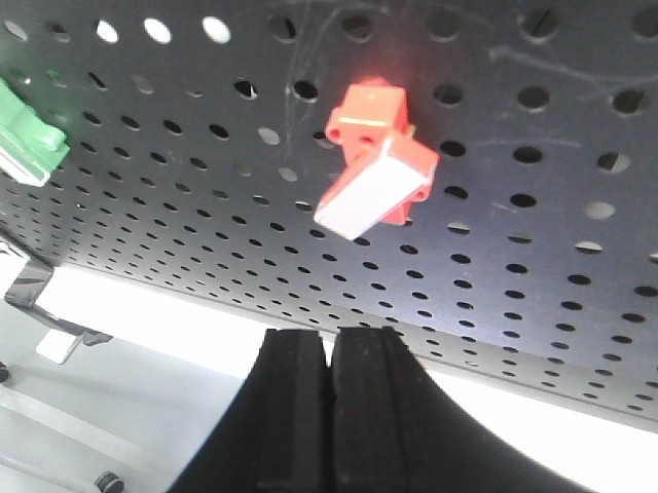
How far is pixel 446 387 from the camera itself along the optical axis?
275 mm

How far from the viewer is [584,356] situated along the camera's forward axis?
8.40 inches

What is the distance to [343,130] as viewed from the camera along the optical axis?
4.79 inches

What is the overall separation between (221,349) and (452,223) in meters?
0.212

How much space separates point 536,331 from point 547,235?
0.220 ft

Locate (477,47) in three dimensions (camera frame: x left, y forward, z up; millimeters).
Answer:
(-32, 110, 39)

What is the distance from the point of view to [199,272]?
0.290m

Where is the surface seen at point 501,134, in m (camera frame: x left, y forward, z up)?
(-0.044, 0.129, 0.024)

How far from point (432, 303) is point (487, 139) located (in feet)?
0.348

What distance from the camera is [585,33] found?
0.328 feet

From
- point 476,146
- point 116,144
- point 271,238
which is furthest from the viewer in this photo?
point 271,238

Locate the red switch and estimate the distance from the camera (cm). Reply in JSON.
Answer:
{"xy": [375, 158], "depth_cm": 11.6}

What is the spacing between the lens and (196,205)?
21.9 cm

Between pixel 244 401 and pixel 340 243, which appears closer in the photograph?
pixel 244 401

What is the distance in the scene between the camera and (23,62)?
16.7 cm

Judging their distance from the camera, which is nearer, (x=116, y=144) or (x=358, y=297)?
(x=116, y=144)

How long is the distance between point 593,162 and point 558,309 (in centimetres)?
7.9

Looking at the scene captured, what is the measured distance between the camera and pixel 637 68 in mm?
104
